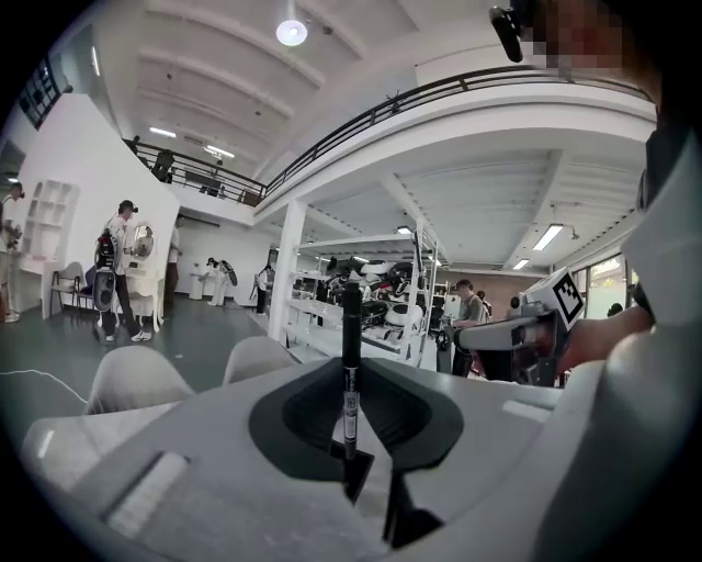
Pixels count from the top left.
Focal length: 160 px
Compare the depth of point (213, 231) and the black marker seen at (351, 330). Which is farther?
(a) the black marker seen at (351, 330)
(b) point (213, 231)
(b)
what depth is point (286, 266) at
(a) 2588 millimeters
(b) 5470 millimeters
(a)
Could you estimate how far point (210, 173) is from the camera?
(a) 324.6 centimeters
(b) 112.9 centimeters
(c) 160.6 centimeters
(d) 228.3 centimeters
(a)
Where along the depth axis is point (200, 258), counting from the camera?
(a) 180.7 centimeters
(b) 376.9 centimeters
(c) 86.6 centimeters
(b)
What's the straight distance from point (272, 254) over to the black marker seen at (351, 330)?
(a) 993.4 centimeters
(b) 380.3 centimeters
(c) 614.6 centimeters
(c)
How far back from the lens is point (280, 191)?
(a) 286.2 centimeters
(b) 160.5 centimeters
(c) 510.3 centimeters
(a)
